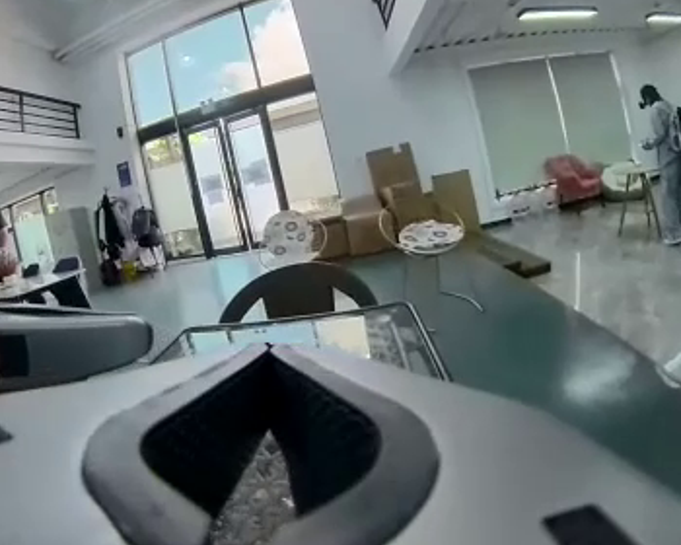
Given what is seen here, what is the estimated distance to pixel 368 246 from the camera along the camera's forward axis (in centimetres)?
332.8

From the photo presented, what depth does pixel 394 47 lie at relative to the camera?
2.907 metres

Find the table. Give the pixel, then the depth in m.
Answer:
[388, 333], 0.636 m

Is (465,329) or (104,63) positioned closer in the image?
(465,329)

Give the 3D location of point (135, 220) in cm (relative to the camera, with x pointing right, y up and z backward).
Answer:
(-300.4, 64.5, -362.7)

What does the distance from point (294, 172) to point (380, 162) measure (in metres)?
1.320

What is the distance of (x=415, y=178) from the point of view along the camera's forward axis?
142.71 inches

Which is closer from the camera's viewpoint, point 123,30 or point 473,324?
point 473,324

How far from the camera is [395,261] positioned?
2.900 m

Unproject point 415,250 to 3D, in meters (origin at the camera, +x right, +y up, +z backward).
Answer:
(0.416, 0.116, -1.669)

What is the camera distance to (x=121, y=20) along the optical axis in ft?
8.497

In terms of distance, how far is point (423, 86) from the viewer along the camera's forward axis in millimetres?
3486

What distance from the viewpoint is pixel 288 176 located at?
164.32 inches

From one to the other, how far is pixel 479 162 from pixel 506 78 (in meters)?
1.294

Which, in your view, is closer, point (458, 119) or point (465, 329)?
point (465, 329)

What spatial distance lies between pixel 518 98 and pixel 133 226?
5.942 m

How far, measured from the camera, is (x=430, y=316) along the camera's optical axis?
184.0cm

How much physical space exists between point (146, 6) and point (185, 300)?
440.3 cm
